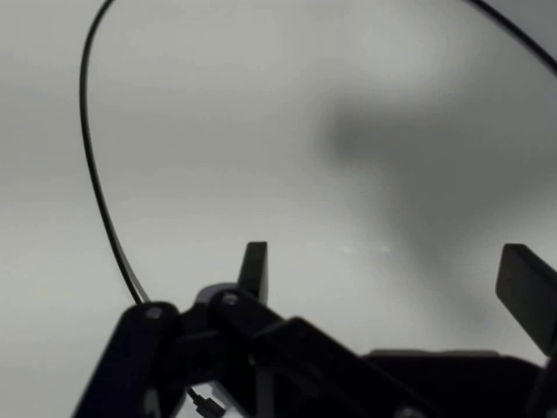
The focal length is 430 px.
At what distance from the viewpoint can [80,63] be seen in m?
0.356

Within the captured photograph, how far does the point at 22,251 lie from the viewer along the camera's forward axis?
335 millimetres

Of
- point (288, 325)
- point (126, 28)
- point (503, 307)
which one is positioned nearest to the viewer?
point (288, 325)

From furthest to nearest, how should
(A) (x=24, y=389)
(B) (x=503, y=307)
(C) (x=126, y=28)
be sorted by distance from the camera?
(C) (x=126, y=28) → (A) (x=24, y=389) → (B) (x=503, y=307)

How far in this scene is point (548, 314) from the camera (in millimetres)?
124

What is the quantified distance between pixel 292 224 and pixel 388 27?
15.6cm

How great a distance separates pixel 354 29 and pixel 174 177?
0.169 m

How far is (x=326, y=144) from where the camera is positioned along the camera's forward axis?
29.3 cm

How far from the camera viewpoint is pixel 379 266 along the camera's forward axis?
0.267m

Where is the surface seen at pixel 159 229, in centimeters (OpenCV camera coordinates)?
(-8.5, 1.4, 31.2)

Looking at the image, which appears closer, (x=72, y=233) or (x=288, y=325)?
(x=288, y=325)

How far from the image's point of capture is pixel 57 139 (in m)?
0.347

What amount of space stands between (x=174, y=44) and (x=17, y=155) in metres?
0.153

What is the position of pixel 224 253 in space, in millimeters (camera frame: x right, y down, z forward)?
(-36, 31, 296)

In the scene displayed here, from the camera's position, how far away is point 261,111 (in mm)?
310

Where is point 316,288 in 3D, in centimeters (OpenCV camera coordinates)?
(2.5, 5.2, 27.4)

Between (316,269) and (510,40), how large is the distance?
201mm

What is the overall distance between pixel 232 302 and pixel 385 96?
0.221 meters

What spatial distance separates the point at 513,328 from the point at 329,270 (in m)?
0.114

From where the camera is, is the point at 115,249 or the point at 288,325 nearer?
the point at 288,325

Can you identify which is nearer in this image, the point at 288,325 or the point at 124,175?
the point at 288,325

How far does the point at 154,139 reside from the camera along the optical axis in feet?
1.072

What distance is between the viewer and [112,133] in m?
0.336
